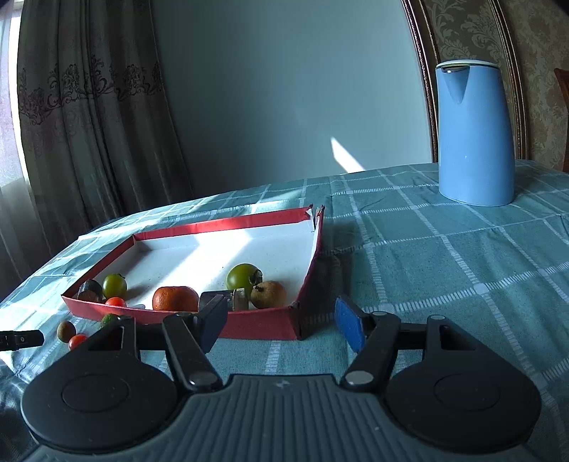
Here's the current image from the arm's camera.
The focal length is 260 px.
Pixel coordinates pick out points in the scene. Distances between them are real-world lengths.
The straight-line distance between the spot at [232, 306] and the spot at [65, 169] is 104cm.
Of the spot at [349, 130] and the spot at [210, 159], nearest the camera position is the spot at [349, 130].
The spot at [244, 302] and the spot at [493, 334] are 20cm apart.
